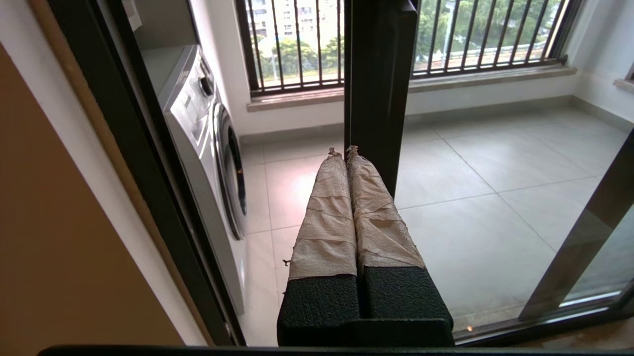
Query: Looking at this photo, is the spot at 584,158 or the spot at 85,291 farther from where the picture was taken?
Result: Between the spot at 584,158 and the spot at 85,291, the greater distance from the camera belongs to the spot at 584,158.
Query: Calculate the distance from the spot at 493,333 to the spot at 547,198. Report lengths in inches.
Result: A straight line from the spot at 493,333 to the spot at 547,198 would be 43 inches long.
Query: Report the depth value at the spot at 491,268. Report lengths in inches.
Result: The spot at 491,268 sits 59 inches from the camera.
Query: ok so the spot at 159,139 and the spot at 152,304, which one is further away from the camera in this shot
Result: Out of the spot at 159,139 and the spot at 152,304, the one further from the camera is the spot at 152,304.
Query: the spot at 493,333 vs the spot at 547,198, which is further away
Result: Between the spot at 493,333 and the spot at 547,198, the greater distance from the camera belongs to the spot at 547,198.
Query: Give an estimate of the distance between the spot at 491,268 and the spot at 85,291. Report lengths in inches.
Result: A string stretched from the spot at 491,268 to the spot at 85,291 would measure 62 inches.
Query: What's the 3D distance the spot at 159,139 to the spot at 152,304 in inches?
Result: Between the spot at 159,139 and the spot at 152,304, the distance is 12 inches.
